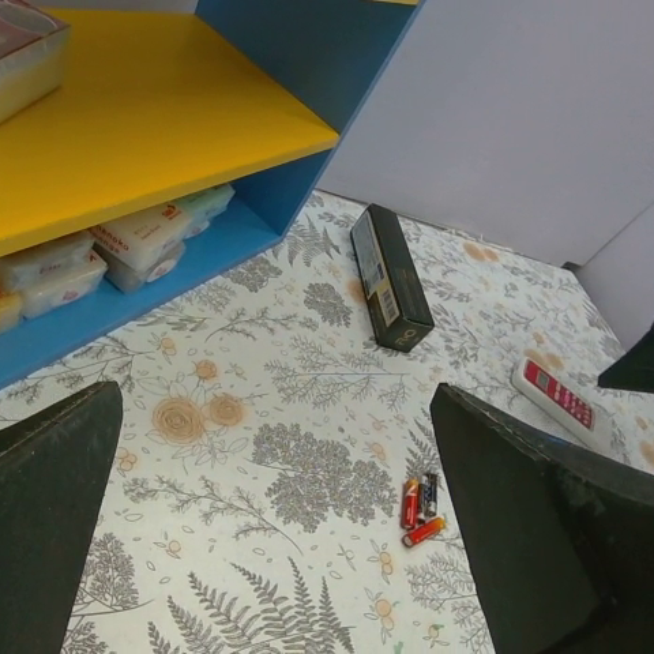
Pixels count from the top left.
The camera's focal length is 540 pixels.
is the dark box thinner than 3 cm across
Yes or no? Answer: No
Which is the more distant of the red-orange battery located at (427,530) and the dark box? Answer: The dark box
